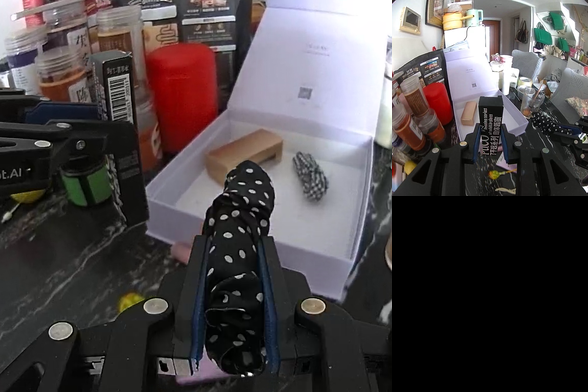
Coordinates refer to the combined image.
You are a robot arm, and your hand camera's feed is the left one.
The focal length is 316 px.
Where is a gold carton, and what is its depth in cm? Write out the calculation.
Position in the image: (243, 150)
Opposite edges: (206, 171), (281, 138)
Apparent size = √((281 - 206)² + (171 - 138)²) = 82 px
Actual size ≈ 11.4 cm
Depth = focal length × actual size / apparent size = 316 × 11.4 / 82 = 43.9 cm
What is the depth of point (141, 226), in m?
0.36
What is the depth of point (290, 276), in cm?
9.8
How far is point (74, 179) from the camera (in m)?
0.35
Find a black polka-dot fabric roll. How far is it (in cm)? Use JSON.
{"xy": [240, 216], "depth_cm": 12.6}
